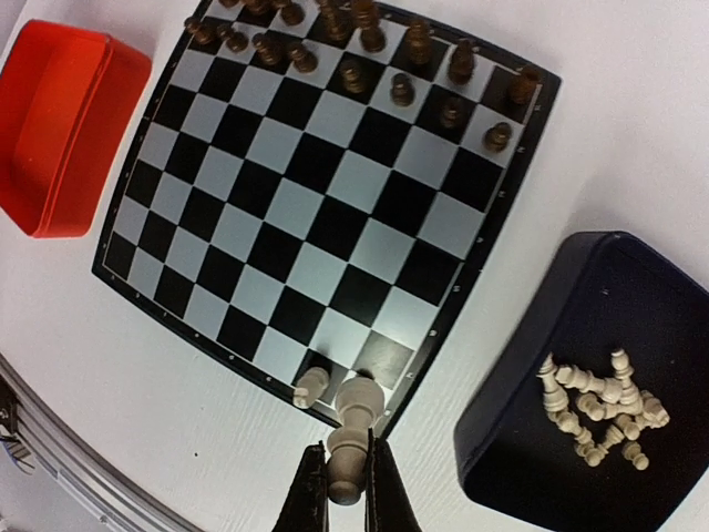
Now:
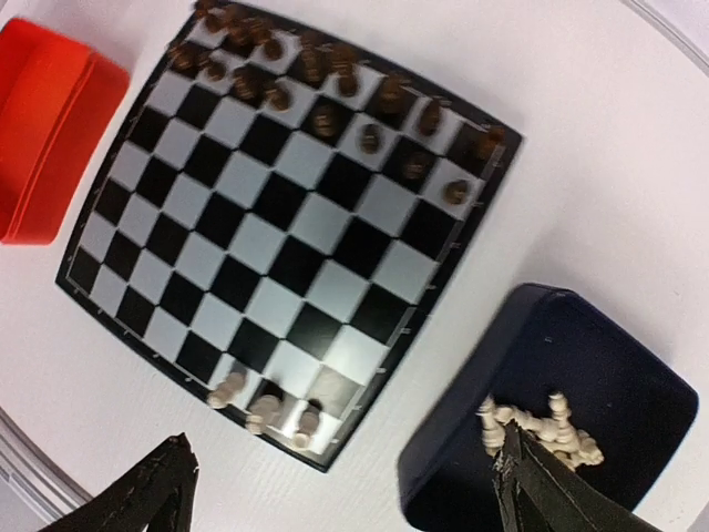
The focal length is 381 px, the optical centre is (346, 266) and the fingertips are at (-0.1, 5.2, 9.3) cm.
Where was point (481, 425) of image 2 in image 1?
[542, 388]
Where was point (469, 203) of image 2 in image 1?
[511, 149]
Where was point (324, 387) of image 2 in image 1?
[373, 355]
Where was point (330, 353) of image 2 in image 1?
[379, 317]
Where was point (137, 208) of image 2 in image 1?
[169, 186]
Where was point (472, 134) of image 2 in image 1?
[506, 78]
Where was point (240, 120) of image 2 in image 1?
[267, 86]
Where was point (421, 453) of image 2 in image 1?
[480, 422]
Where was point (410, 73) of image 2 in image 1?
[435, 23]
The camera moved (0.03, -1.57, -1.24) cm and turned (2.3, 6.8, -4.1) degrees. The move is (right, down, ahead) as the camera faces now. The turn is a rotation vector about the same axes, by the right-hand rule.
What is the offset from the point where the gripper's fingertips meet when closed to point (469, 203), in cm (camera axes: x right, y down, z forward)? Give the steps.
Match in image 1: (511, 149)
Lens distortion: too large to triangulate
Depth ≈ 24.1 cm
Right of the camera ≈ 8.1 cm
Down from the camera ≈ -4.2 cm
Offset = (right, down, depth) - fingertips = (8.1, -4.2, 24.1) - (-0.1, 5.2, 9.3) = (8.2, -9.4, 14.8) cm
If I closed now, would that point be between the fingertips? no
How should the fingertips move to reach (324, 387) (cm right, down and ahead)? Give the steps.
Match in image 1: (373, 355)
Lens distortion: too large to triangulate
Depth ≈ 25.2 cm
Right of the camera ≈ -1.5 cm
Down from the camera ≈ 8.3 cm
Offset = (right, down, depth) - fingertips = (-1.5, 8.3, 25.2) - (-0.1, 5.2, 9.3) = (-1.4, 3.1, 15.9) cm
If I closed now, would that point be between the fingertips? no
